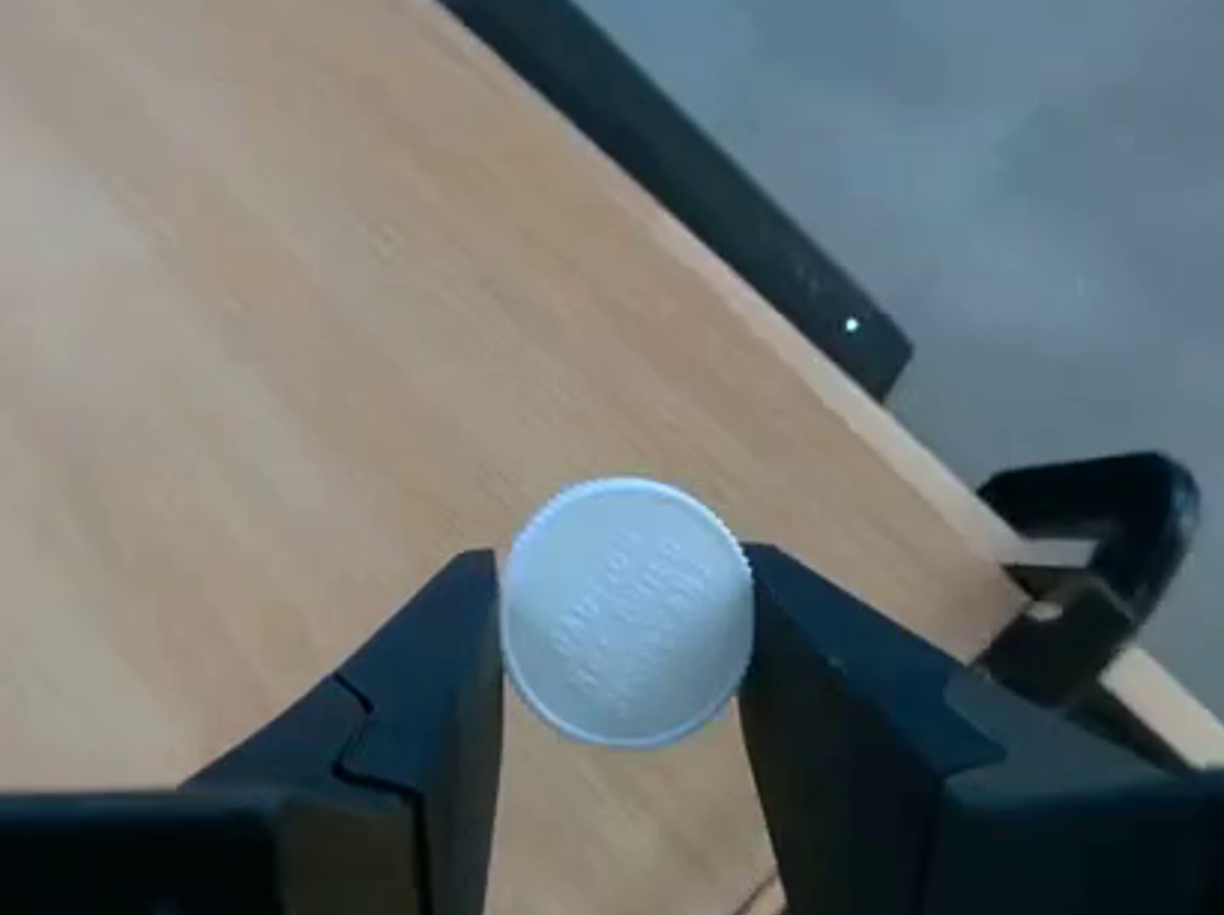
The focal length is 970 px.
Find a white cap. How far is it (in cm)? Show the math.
Position in the image: (626, 572)
Edges: (626, 479), (626, 746)
Size in the image = 746 - 479 = 267 px
True size ~ 2.6 cm
Depth = focal length * true size / size in the image = 970 * 2.6 / 267 = 9.4 cm
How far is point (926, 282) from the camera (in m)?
1.169
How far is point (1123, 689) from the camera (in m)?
0.338
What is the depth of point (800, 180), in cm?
118.0
